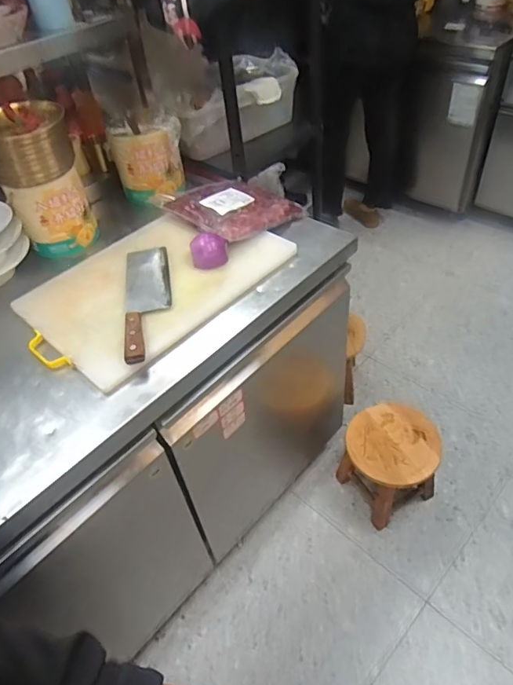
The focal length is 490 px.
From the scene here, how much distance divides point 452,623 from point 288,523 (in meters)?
0.479

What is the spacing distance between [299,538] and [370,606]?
251 millimetres

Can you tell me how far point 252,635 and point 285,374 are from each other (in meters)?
0.660

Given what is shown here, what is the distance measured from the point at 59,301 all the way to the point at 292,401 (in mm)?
633

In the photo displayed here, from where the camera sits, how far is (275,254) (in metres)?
0.982

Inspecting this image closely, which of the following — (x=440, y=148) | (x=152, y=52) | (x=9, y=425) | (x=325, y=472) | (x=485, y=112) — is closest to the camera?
(x=9, y=425)

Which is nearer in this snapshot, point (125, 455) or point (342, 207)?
point (125, 455)

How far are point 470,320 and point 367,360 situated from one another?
0.444 meters

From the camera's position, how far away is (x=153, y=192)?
1.167 m

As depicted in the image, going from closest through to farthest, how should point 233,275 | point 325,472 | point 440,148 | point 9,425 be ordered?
1. point 9,425
2. point 233,275
3. point 325,472
4. point 440,148

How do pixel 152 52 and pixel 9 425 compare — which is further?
pixel 152 52

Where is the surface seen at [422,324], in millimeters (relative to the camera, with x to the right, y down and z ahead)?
(656, -73, 1937)

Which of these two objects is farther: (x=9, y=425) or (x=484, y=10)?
(x=484, y=10)

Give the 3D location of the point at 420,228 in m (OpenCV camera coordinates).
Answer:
(0.799, -0.551, 2.376)

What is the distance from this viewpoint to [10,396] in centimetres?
80.2

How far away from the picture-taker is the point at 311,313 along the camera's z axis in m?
1.029

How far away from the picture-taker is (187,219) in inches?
41.06

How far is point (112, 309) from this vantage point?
882 mm

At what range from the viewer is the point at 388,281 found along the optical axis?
2.192m

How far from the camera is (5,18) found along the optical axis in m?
0.914

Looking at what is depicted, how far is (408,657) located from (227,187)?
3.907ft

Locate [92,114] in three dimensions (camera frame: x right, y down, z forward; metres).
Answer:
(-0.461, -0.640, 1.368)

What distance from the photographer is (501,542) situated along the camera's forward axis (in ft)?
4.437
